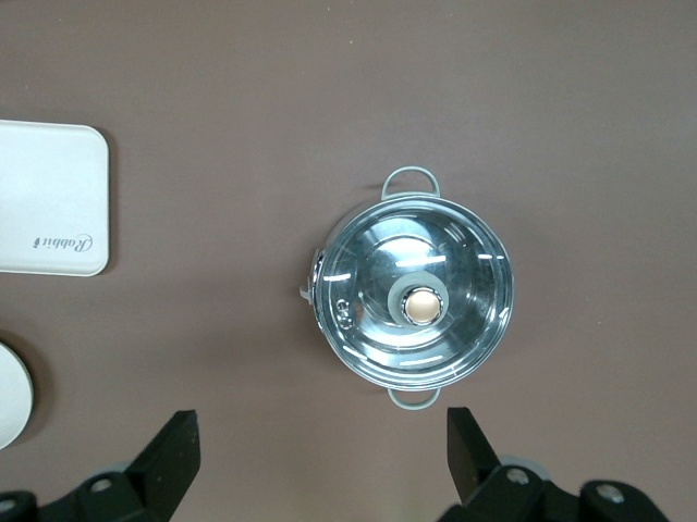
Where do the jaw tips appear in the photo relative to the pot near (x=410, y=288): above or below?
below

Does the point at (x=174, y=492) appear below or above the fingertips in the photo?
below

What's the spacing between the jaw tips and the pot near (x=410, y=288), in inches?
around 12.4 in

